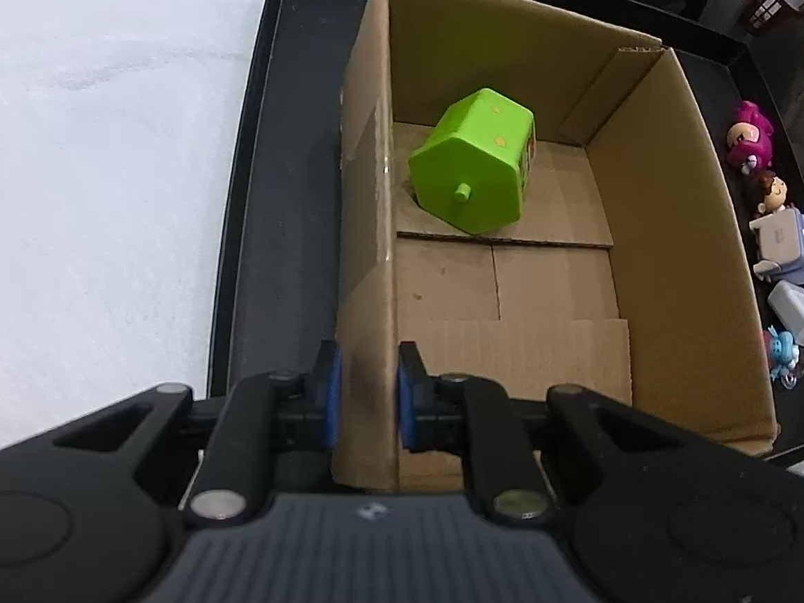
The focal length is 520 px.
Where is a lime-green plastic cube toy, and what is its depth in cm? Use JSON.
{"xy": [471, 166], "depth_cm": 21.5}
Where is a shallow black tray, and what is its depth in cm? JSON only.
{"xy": [278, 263], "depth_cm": 23.6}
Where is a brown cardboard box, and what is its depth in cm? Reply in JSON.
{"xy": [618, 285], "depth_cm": 24.8}
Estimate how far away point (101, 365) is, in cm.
20.3
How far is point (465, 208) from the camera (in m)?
0.234
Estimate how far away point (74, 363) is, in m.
0.201
